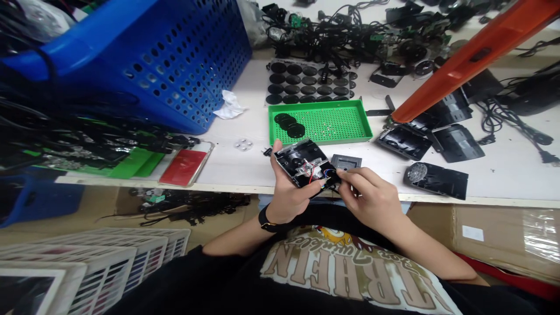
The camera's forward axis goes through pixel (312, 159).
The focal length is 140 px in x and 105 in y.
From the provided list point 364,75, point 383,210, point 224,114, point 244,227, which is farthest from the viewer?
point 364,75

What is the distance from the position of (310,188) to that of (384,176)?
8.84 inches

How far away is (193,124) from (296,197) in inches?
13.52

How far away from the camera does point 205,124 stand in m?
0.358

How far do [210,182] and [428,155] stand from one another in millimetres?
541

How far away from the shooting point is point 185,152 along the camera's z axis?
34.7 centimetres

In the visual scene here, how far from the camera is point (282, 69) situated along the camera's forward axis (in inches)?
17.22

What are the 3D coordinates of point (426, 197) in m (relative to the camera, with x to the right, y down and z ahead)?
(0.252, 0.113, 0.312)

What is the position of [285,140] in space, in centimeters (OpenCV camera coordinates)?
(-6.9, -6.3, 35.9)

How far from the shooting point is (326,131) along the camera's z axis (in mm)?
366

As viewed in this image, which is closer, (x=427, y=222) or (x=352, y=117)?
(x=352, y=117)

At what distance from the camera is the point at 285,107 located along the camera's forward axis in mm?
365

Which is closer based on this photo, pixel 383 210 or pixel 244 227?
pixel 383 210

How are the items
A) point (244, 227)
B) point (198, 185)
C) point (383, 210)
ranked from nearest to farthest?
point (383, 210)
point (244, 227)
point (198, 185)

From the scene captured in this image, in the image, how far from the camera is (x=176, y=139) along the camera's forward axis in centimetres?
29.6

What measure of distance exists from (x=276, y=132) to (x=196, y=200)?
611mm

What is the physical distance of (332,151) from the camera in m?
0.355

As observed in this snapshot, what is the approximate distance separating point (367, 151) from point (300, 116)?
0.701 feet

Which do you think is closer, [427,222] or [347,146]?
[347,146]

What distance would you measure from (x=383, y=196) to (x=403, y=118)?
163mm

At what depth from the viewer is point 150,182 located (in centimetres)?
32.3

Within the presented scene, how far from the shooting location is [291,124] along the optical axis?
371mm

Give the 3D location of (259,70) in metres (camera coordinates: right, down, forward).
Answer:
(-0.166, -0.367, 0.443)
